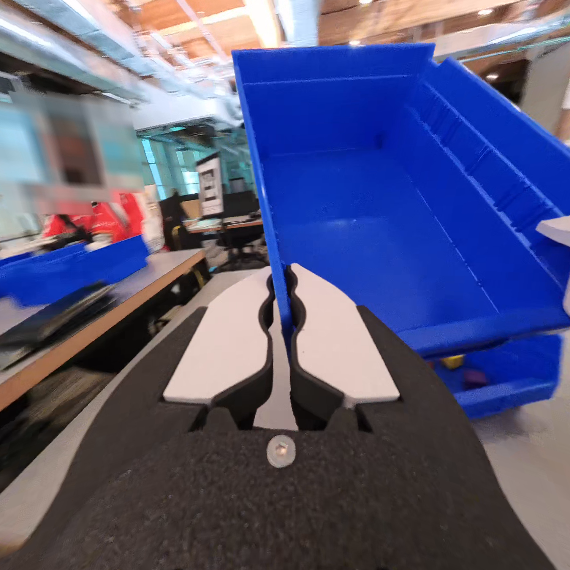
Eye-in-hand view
depth of the spot at <23, 222>
Options: 736 centimetres | 172 centimetres | 355 centimetres | 83 centimetres
355 centimetres
Which has the lower depth value, the spot at <10, 232> or the spot at <537, 389>?
Options: the spot at <537, 389> | the spot at <10, 232>
the spot at <537, 389>
does the spot at <566, 44> exceed 960 centimetres in distance from the camera
Options: No | Yes
No
Please identify which of the spot at <467, 468> and the spot at <441, 308> is nearest the camera.
Options: the spot at <441, 308> | the spot at <467, 468>
the spot at <467, 468>
